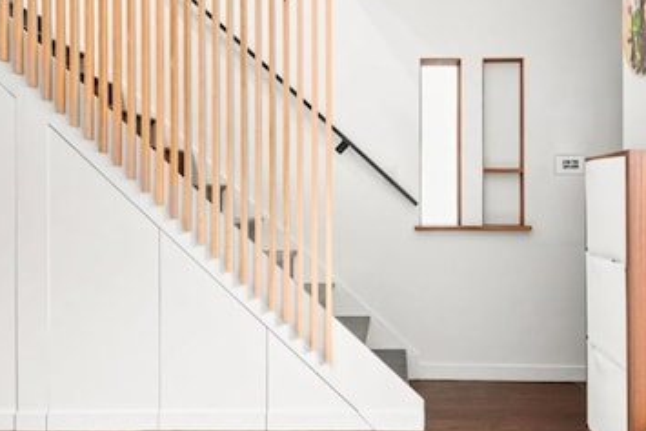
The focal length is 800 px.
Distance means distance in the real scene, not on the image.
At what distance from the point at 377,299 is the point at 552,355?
1.16 m

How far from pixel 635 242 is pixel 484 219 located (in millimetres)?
2413

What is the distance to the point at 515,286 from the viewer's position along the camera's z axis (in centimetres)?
495

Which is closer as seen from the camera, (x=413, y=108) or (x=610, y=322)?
(x=610, y=322)

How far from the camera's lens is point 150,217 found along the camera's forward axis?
397 centimetres

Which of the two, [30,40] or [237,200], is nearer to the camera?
[30,40]

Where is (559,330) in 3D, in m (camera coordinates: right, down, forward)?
(1.49, 0.72, 4.92)

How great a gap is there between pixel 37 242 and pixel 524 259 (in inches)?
111

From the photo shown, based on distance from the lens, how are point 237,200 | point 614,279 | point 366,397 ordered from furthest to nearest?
point 237,200
point 366,397
point 614,279

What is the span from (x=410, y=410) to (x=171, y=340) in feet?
3.98

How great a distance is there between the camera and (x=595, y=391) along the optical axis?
10.1ft

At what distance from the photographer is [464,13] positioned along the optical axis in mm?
4971

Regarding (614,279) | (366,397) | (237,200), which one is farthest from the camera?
(237,200)

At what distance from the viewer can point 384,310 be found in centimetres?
504

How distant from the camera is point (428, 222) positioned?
5091mm

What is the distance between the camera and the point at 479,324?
498 centimetres

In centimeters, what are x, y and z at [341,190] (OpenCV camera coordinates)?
(12, -16, 508)

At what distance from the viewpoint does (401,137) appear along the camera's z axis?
16.5 feet

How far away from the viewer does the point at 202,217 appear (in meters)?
4.00

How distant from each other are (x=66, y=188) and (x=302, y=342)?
1380mm

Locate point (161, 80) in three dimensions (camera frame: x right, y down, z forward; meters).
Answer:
(-0.78, -0.66, 3.98)

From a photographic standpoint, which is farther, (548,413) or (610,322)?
(548,413)

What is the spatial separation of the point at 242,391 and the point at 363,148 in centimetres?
183
